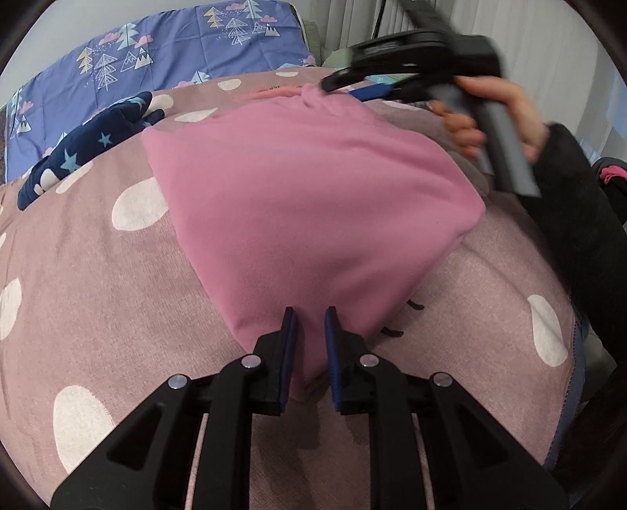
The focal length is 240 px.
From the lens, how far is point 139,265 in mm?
125

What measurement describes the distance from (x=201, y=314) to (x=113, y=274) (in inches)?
2.90

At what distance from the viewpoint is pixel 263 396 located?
0.065m

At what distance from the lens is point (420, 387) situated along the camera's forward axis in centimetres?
6.7

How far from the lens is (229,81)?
0.520 metres

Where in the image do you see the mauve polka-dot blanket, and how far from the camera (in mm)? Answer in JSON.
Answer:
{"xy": [118, 306], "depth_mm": 105}

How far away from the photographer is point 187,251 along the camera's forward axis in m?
0.132

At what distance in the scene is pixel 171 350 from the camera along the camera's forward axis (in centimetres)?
9.9

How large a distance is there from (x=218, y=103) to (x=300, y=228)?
53.1 centimetres

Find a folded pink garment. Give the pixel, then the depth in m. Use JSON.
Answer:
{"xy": [310, 204], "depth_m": 0.140}

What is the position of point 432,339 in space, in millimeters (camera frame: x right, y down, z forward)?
(67, 47, 116)

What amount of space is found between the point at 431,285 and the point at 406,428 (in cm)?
10.6

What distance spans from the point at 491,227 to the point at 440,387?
0.568 feet

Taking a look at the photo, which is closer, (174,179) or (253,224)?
(253,224)

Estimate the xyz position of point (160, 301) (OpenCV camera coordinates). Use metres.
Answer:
(-0.084, 0.026, 0.113)

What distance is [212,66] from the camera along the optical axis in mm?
699

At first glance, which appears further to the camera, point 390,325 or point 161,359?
point 390,325

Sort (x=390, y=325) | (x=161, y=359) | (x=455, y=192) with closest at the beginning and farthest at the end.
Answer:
(x=161, y=359) < (x=390, y=325) < (x=455, y=192)

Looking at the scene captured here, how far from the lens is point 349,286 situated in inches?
4.68
